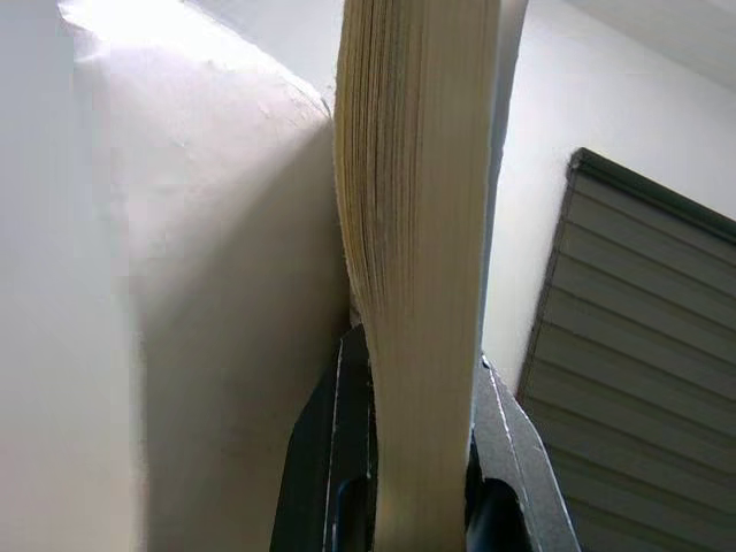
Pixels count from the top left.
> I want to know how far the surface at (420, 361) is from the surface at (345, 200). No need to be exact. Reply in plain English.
They're about 1 inch apart.
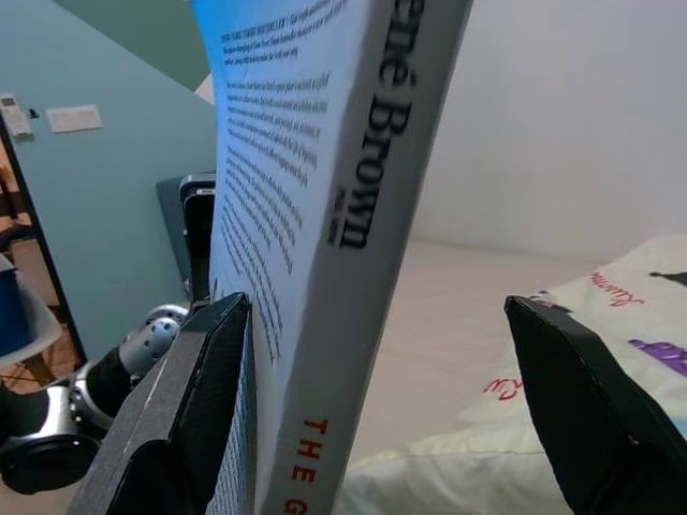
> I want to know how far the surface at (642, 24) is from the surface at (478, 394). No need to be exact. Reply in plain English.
They're about 30 inches apart.
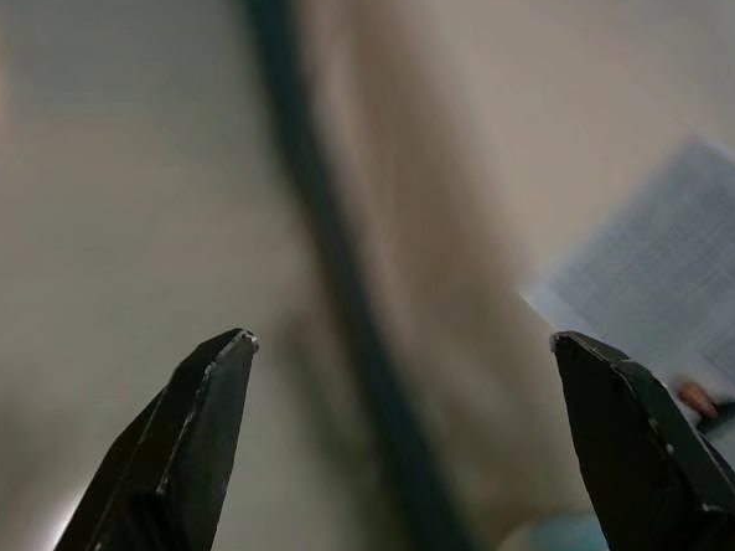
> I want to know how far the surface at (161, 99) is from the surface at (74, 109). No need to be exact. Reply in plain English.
They're about 5 inches apart.
